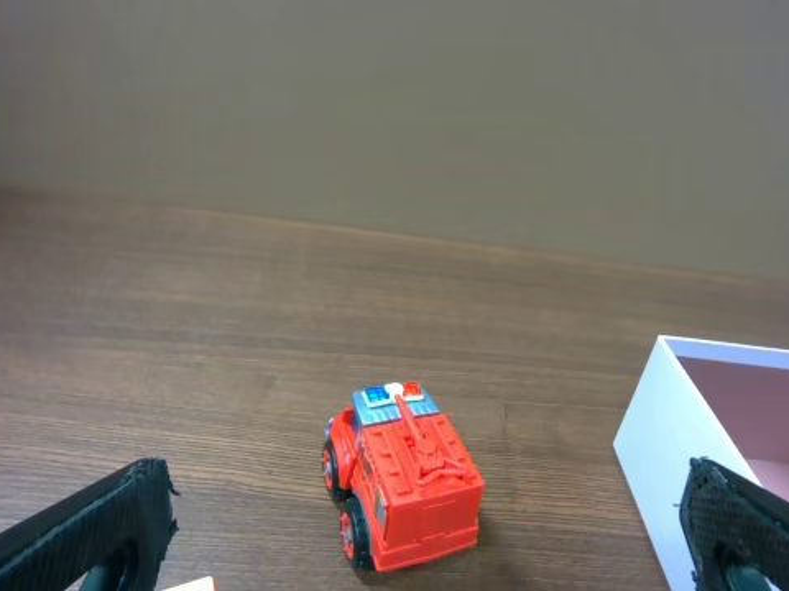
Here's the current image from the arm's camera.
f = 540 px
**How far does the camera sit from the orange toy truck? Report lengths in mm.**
The z-distance from the camera to the orange toy truck is 229 millimeters.

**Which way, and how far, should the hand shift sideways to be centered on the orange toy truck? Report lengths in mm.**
The left-right offset of the orange toy truck with respect to the end effector is 12 millimeters to the left.

